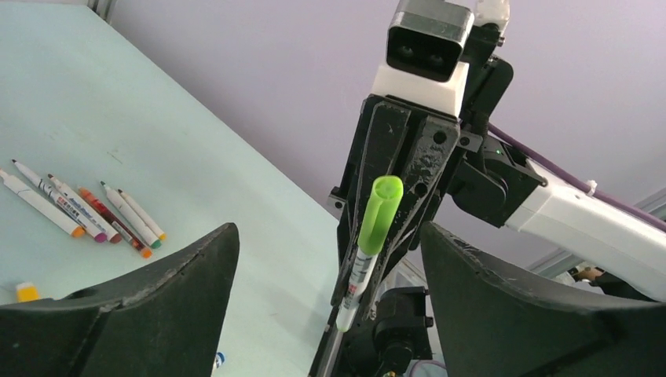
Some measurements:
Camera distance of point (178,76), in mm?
About 712 mm from the camera.
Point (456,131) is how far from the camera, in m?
0.188 m, roughly.
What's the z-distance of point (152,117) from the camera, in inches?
Approximately 22.1 in.
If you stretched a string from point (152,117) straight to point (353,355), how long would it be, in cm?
About 49.0 cm, straight-line.
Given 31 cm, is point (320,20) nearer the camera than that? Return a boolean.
False
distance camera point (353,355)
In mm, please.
The depth is 464 mm.
